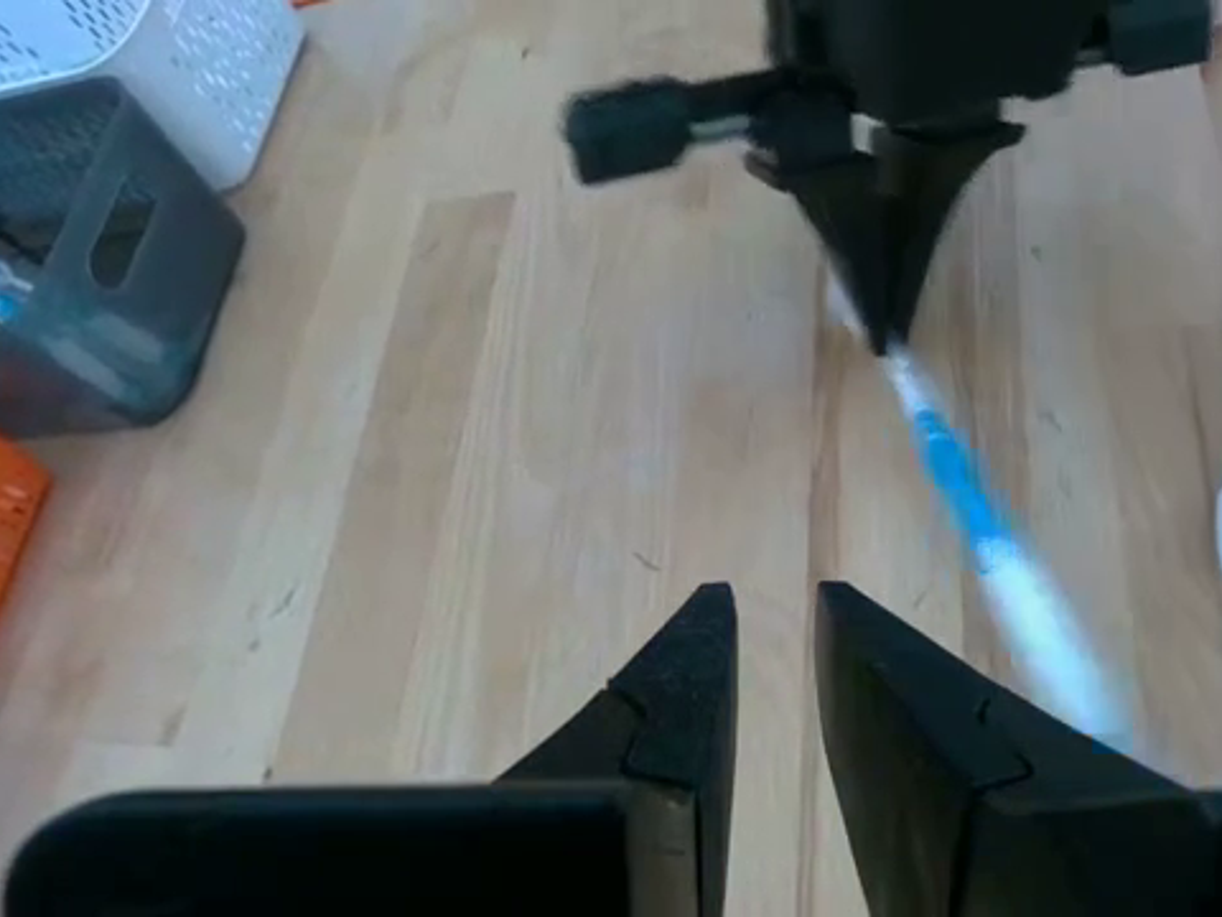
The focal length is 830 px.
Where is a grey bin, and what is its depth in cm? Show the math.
Location: (59, 169)
Edges: (57, 87), (57, 431)
Size in the image = 431 - 87 = 344 px
Physical size ≈ 15.6 cm
Distance from the camera = focal length × physical size / size in the image = 830 × 15.6 / 344 = 37.6 cm
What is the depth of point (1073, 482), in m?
0.258
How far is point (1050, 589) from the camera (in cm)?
24.7
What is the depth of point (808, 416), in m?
0.292
